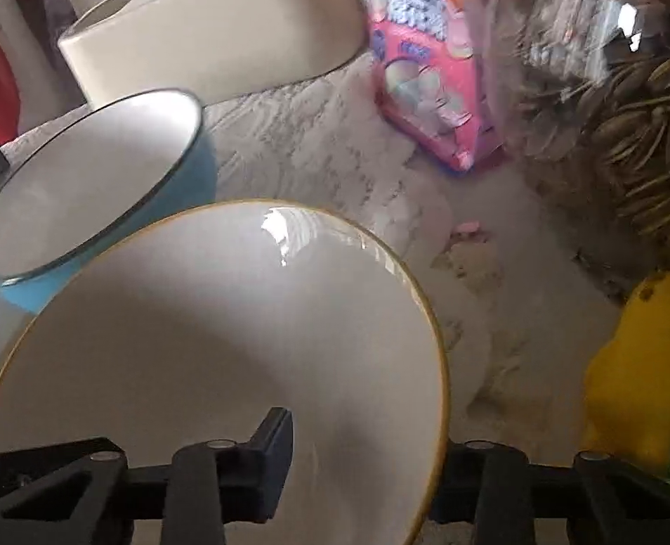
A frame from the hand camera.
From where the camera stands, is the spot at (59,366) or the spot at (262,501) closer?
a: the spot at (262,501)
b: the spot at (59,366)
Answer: a: the spot at (262,501)
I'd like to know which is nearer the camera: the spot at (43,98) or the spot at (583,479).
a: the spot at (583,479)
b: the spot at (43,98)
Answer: a: the spot at (583,479)
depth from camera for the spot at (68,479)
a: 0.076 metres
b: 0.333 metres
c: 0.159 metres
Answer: a: 0.076 metres
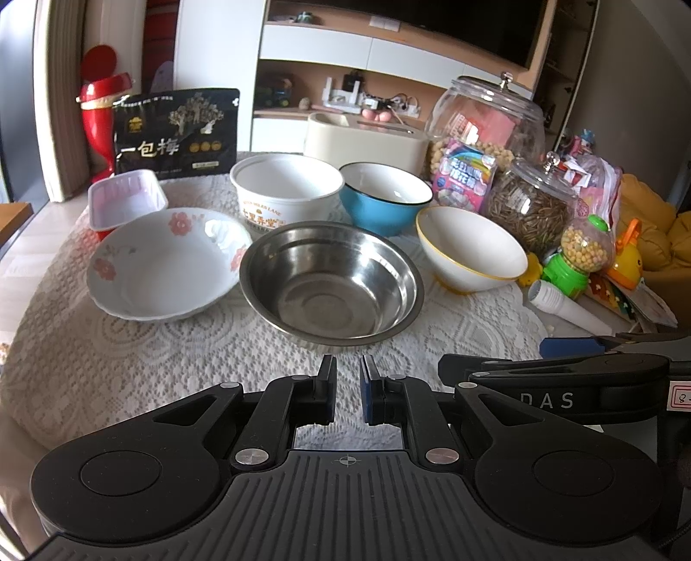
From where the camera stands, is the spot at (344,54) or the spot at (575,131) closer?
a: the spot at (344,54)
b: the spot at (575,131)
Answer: a: the spot at (344,54)
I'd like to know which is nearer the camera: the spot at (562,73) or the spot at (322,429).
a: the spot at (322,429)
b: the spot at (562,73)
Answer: a: the spot at (322,429)
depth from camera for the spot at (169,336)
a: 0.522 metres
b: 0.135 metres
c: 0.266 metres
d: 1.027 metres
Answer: c: 0.266 metres
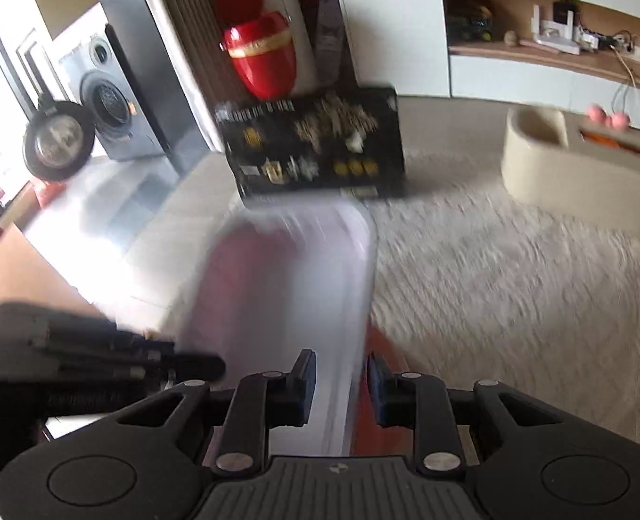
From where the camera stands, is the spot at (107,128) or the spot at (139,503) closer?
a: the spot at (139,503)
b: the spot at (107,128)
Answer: a: the spot at (139,503)
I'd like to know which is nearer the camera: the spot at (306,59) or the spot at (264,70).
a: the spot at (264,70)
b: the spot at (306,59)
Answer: a: the spot at (264,70)
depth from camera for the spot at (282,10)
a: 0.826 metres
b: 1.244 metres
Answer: b: 1.244 metres
